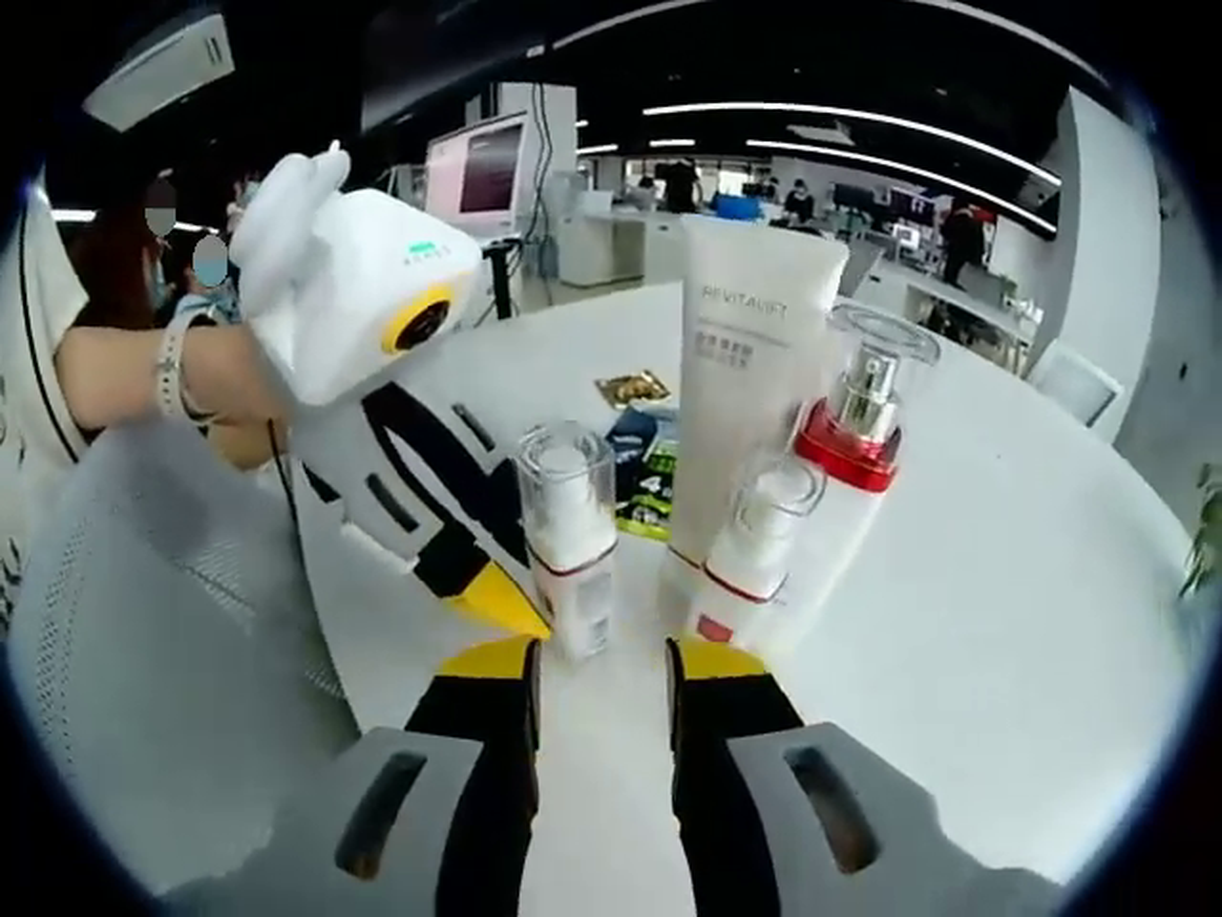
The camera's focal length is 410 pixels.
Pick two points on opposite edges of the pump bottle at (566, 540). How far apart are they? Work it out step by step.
Real size ≈ 3.2 cm
Endpoints: (528, 544), (617, 535)
Size in the image = √((617 − 528)² + (544 − 535)²) = 89 px
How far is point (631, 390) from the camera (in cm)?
41.3
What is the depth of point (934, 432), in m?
0.353
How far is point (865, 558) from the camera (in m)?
0.228
